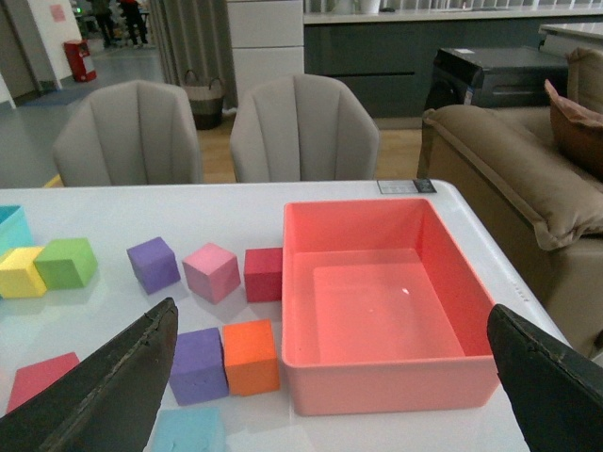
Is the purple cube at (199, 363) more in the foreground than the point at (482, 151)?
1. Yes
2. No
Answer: 1
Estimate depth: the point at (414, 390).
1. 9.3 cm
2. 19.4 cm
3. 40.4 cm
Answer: 3
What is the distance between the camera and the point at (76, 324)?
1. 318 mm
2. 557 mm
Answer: 2
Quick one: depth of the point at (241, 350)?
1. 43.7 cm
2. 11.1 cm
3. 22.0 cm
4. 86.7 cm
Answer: 1
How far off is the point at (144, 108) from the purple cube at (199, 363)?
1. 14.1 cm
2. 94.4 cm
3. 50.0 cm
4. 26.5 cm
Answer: 2
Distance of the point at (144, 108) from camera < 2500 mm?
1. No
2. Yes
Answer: 2
